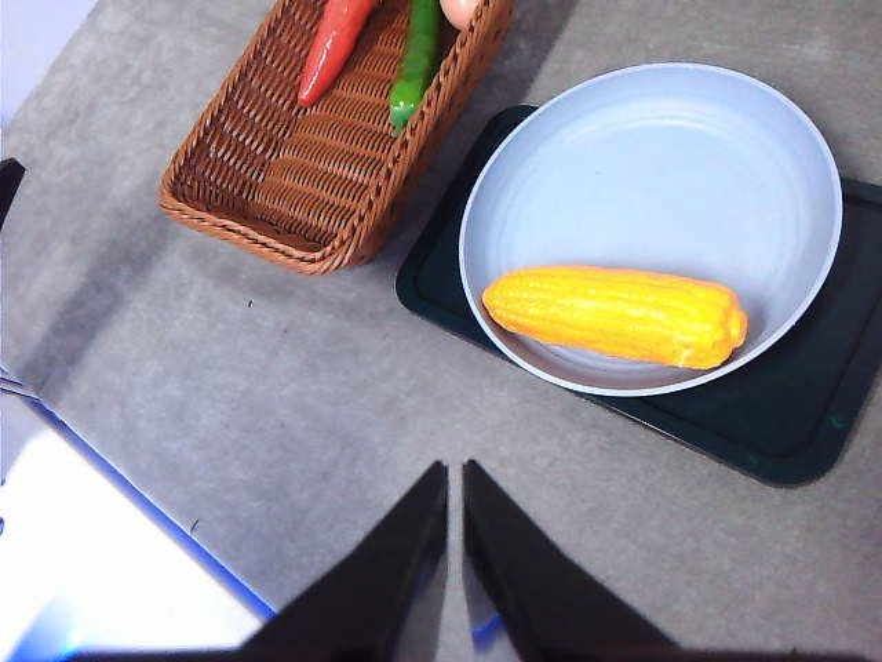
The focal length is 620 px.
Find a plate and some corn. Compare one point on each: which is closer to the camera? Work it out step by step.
Plate: pixel (660, 152), depth ~ 36.6 cm
Corn: pixel (612, 315), depth ~ 30.4 cm
Compare the depths: 30.4 < 36.6
Closer: corn
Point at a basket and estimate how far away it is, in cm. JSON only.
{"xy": [330, 167], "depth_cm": 46.2}
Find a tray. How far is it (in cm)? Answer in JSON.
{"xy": [801, 429], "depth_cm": 29.0}
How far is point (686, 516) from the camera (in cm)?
30.1
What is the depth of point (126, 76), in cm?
64.1
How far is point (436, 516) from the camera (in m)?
0.095
